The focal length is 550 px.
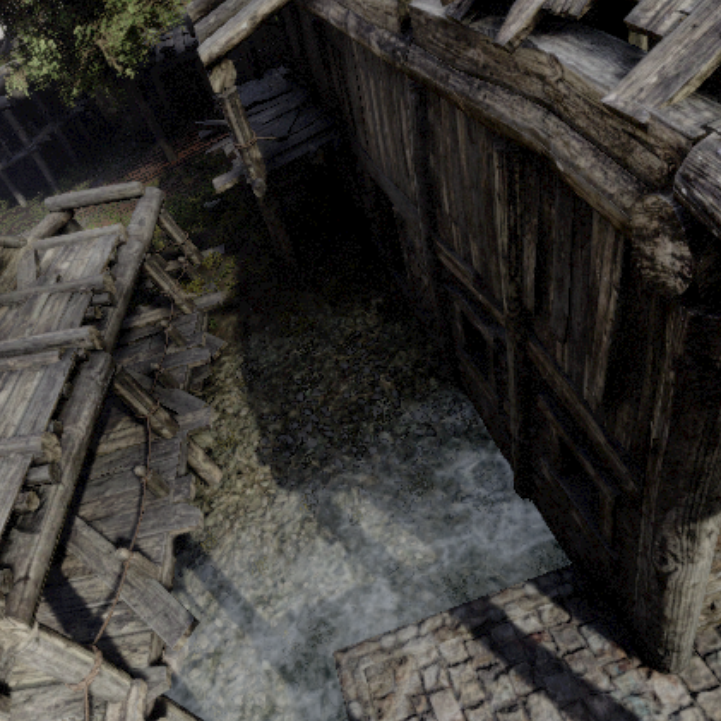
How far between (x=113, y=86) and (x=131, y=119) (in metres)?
3.51

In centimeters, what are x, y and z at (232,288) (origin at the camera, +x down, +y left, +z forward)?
(-186, 341, 1398)

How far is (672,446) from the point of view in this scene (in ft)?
13.9

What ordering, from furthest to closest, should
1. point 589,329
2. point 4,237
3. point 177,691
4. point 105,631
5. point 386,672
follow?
1. point 4,237
2. point 177,691
3. point 105,631
4. point 386,672
5. point 589,329

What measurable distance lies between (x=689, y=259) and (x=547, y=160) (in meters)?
1.64

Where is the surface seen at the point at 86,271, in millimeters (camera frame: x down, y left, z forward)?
(-1779, 5521, 10399)

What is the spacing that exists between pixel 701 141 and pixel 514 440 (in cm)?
521

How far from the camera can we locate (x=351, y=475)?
416 inches

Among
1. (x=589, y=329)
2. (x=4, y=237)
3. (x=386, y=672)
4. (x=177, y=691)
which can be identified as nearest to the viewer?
(x=589, y=329)

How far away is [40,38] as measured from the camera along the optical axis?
730 inches

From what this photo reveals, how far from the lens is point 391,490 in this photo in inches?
401

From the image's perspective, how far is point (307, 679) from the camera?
846 cm

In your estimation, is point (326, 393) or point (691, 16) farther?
point (326, 393)

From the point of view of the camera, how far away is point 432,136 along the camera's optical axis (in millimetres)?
6976

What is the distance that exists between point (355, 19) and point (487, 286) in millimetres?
4482

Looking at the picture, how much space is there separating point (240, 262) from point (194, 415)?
18.3 feet

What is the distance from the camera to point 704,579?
5.29m

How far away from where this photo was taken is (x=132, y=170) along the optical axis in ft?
81.6

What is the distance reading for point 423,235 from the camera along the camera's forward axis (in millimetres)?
8316

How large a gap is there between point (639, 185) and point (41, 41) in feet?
72.3

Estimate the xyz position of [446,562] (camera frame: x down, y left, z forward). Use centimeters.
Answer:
(330, -133, 911)

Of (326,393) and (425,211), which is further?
(326,393)

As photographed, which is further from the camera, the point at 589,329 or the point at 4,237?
the point at 4,237
